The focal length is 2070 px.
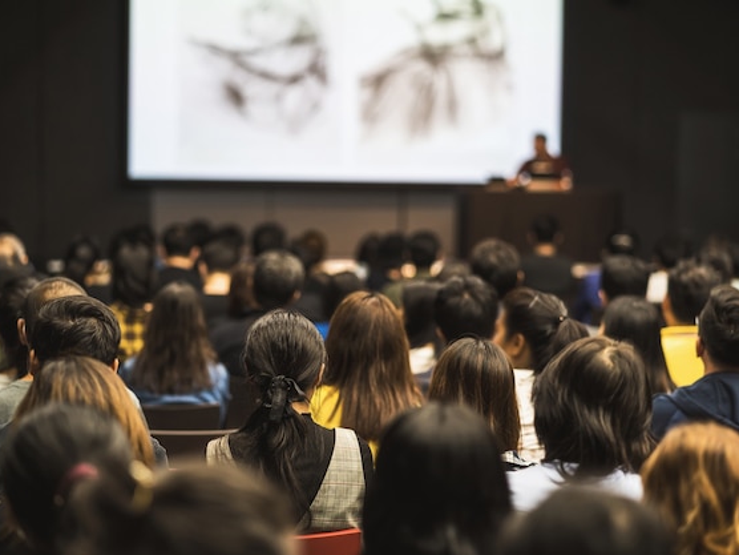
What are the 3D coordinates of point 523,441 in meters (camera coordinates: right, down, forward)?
(0.46, 0.49, 6.15)

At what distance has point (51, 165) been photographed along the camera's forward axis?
19.9 metres

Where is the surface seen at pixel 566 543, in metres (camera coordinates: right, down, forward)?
(0.23, 0.31, 2.43)

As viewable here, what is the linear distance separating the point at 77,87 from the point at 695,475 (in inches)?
657

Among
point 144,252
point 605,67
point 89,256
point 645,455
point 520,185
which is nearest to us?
point 645,455

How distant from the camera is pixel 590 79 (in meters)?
21.6

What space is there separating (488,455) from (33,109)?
17.0 m

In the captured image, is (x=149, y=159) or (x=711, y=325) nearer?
(x=711, y=325)

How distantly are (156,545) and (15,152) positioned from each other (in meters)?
17.8

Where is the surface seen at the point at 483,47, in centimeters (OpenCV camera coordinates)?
(112, -227, 2039)

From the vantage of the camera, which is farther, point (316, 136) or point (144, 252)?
point (316, 136)

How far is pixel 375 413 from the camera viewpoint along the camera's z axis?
604 cm

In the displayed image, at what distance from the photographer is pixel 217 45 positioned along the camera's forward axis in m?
19.6

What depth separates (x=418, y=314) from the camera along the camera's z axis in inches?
327

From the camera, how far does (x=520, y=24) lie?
20.3m

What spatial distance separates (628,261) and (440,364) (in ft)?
14.3

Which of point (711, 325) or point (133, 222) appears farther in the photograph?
point (133, 222)

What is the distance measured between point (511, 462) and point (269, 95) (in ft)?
50.3

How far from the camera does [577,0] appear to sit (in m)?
21.4

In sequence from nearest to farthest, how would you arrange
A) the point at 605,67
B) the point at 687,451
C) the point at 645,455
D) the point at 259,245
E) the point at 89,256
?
1. the point at 687,451
2. the point at 645,455
3. the point at 89,256
4. the point at 259,245
5. the point at 605,67

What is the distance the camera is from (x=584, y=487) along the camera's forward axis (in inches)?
102

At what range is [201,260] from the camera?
12.6 m

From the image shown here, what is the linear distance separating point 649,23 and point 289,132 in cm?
434
